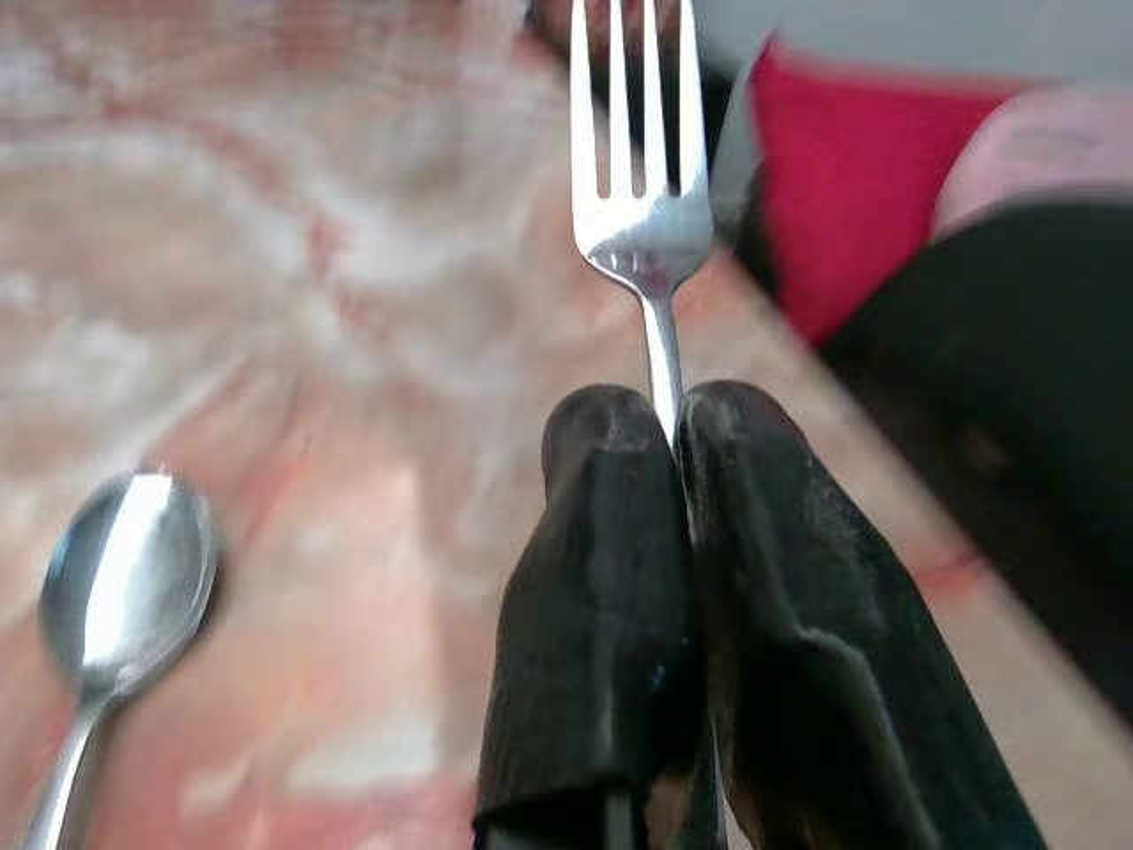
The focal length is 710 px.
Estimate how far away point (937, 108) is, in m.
0.823
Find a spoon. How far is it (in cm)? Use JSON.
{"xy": [131, 571], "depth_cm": 17.7}
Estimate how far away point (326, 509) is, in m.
0.222
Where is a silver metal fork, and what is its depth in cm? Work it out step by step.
Location: (647, 239)
Edges: (574, 223), (710, 220)
Span in pixels = √((710 − 574)² + (223 − 220)²) = 136 px
Actual span ≈ 2.3 cm
Depth = focal length × actual span / span in pixels = 710 × 2.3 / 136 = 12.0 cm
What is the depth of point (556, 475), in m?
0.078
